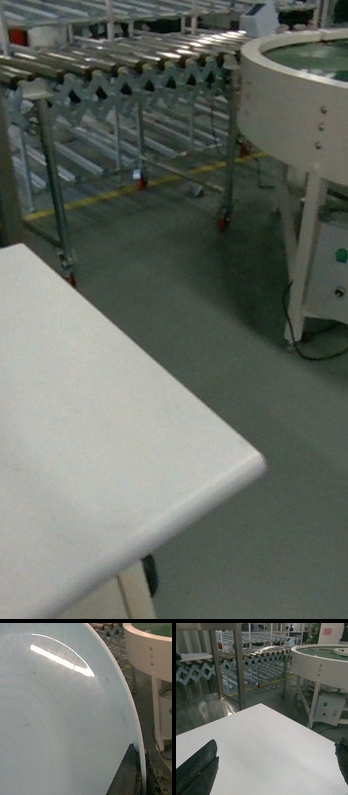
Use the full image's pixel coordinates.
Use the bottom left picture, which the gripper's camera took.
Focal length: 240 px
Guess how far the blue tray @ (11, 729) is from the lens. Report lengths in cm. Reply in plain English.

14.2 cm from the camera.

Which is the closer of the two, the spot at (157, 651) or the spot at (95, 669)? Reply in plain English.

The spot at (95, 669) is closest.

Less than 20 cm from the camera: is that where the spot at (14, 783) is?

yes

I want to know how far the spot at (16, 789) is from the camera. Report lengths in cm. Reply in plain English.

Looks like 13.6 cm.

Depth to the spot at (48, 645), please. Report lengths in cm. Reply in plain English.

Depth: 13.1 cm.

Does the spot at (23, 742) fall at a range of less than 30 cm from the camera?

yes

